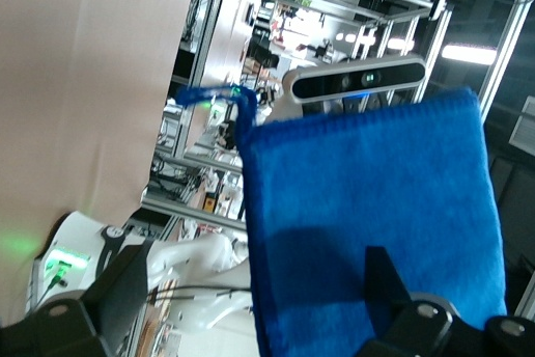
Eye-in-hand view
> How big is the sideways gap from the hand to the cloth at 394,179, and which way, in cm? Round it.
right: 6
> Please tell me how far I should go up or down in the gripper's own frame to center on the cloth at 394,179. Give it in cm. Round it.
up: 4
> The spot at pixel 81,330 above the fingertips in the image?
no
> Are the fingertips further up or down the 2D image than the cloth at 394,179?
down
